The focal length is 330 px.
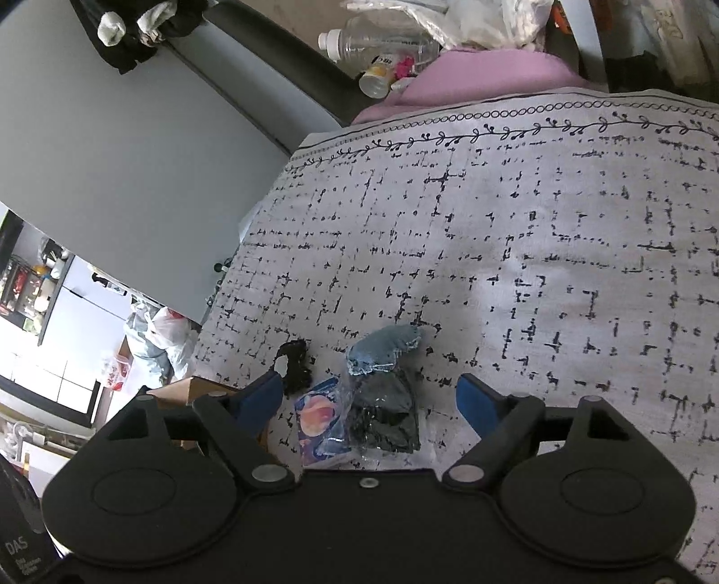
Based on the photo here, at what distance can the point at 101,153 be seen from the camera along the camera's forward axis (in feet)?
2.903

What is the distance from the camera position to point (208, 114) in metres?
1.191

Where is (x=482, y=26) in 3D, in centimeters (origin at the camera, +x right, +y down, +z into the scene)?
(17.6, -41.8, 37.4)

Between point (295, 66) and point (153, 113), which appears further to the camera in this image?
point (153, 113)

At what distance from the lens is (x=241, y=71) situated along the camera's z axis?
104.3 cm

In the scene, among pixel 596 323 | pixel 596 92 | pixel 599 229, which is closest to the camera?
pixel 596 323

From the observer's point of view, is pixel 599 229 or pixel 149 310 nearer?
pixel 599 229

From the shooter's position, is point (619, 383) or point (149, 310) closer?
point (619, 383)

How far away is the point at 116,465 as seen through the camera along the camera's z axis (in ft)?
0.154

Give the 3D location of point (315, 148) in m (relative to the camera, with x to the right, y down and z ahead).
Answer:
(-0.090, -0.244, 0.518)

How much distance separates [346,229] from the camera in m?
0.375

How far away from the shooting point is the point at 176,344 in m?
1.279

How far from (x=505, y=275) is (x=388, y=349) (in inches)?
4.07

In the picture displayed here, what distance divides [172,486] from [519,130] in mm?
364

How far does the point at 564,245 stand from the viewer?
21.7 cm

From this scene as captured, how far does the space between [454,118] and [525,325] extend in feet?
0.852

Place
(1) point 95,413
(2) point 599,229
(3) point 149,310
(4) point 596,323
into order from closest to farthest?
1. (4) point 596,323
2. (2) point 599,229
3. (3) point 149,310
4. (1) point 95,413

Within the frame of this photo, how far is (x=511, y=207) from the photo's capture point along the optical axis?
0.263 meters

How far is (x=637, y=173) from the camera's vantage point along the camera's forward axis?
0.626ft

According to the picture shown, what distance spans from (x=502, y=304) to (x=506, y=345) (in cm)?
3.2

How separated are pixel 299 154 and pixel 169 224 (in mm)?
940

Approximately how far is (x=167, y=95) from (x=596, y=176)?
4.912ft

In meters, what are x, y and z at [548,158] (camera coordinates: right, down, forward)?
(0.160, -0.123, 0.251)
